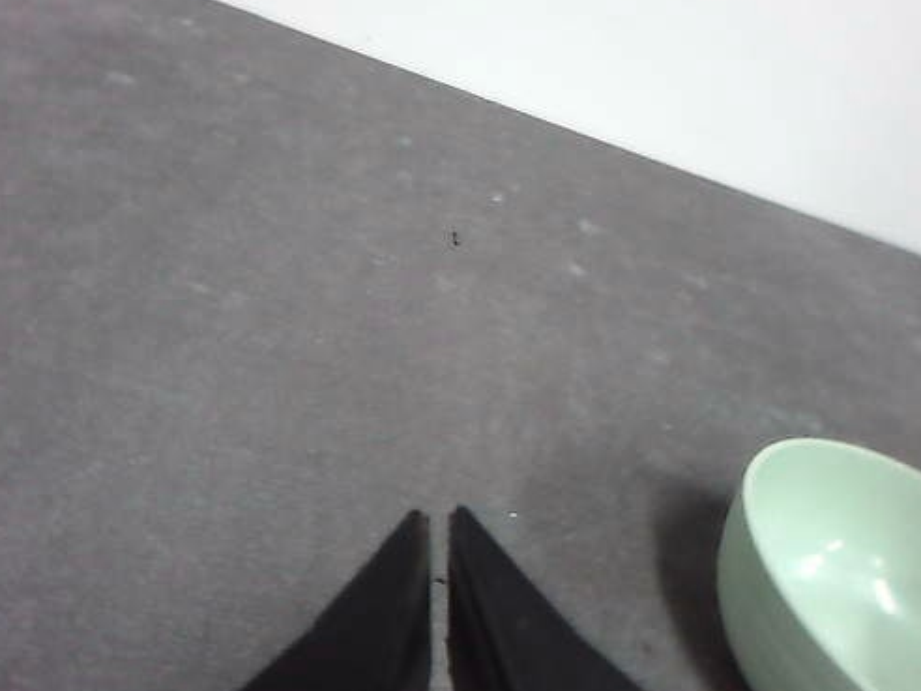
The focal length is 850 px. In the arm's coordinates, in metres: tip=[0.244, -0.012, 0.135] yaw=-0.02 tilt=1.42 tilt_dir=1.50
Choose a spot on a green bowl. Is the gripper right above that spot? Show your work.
Green bowl: at (880, 613)
Where the gripper would land: below the image
Gap right in the image ≈ 0.208 m
Gap up in the image ≈ 0.133 m
Image right, in the arm's axes = (cos(yaw), sin(yaw)) = (cos(-0.02), sin(-0.02)) = (1.000, -0.020)
Image up, in the arm's axes = (-sin(yaw), cos(yaw)) = (0.020, 1.000)
Move = gap right * image right + gap up * image up = 0.208 * (1.000, -0.020) + 0.133 * (0.020, 1.000) = (0.211, 0.129) m
New position = tip + move = (0.244, -0.012) + (0.211, 0.129) = (0.455, 0.117) m
Length of the move = sqrt(0.211^2 + 0.129^2) = 0.247 m
Lined up (within 0.02 m)? 0.247 >= 0.02, so no
